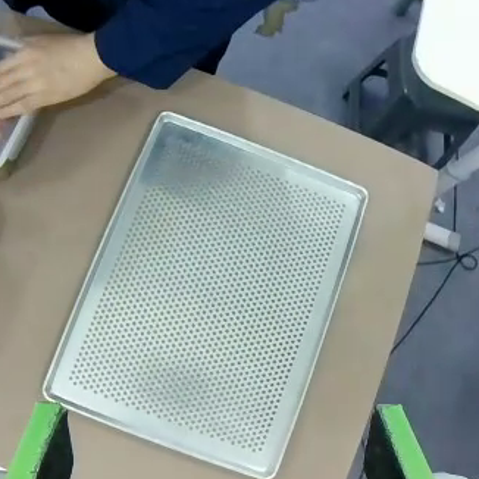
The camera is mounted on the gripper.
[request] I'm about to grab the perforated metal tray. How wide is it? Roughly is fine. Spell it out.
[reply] Thirty-one centimetres.
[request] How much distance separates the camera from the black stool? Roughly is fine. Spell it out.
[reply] One hundred thirty-one centimetres.
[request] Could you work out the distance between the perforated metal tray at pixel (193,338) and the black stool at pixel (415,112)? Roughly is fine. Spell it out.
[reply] Ninety-eight centimetres.
